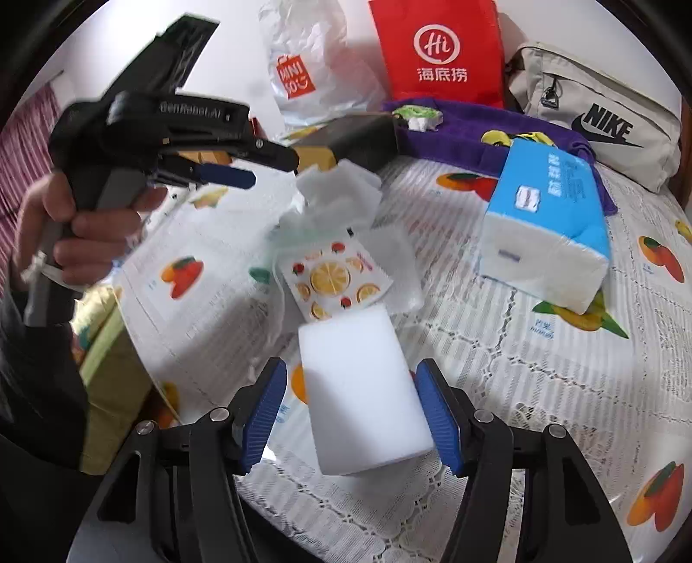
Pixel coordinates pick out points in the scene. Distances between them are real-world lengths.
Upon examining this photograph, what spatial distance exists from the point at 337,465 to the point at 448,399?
53mm

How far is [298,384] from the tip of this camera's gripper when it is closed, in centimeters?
4.6

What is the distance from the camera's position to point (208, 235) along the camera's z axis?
0.299m

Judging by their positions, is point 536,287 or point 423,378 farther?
point 536,287

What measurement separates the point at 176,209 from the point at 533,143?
0.544 meters

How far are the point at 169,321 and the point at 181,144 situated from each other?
0.566 ft

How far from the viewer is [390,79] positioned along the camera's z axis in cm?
40.5

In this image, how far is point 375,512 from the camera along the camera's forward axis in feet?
0.325

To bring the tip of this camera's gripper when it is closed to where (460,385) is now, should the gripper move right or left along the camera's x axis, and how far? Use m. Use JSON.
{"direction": "right", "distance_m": 0.059}

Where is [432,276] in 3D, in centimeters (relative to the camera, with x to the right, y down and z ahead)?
(5.7, -1.3, 18.4)

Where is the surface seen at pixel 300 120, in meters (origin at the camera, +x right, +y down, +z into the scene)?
(-0.117, -0.397, 0.507)

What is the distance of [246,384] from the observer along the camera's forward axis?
161mm

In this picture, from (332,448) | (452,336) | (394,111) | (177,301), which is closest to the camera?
(332,448)

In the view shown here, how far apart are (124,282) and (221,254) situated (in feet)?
0.706

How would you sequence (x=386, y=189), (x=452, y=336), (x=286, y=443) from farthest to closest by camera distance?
(x=386, y=189) > (x=452, y=336) > (x=286, y=443)

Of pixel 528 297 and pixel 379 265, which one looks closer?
pixel 528 297

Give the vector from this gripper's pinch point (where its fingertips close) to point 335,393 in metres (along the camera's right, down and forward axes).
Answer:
(-0.008, 0.007, -0.016)

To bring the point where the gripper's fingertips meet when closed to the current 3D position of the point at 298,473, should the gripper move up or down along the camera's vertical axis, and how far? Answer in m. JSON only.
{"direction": "down", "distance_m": 0.061}

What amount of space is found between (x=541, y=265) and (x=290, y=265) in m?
0.175

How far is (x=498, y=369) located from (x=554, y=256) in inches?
2.99

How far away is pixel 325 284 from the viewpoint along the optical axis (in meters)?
0.181

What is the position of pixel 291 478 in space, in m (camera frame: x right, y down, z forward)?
(-0.033, 0.100, 0.118)

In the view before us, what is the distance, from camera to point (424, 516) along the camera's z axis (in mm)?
93

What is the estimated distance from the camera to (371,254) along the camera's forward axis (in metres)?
0.204

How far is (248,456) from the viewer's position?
0.064 metres

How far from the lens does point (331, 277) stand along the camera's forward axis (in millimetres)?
182

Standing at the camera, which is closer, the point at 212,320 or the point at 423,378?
the point at 423,378
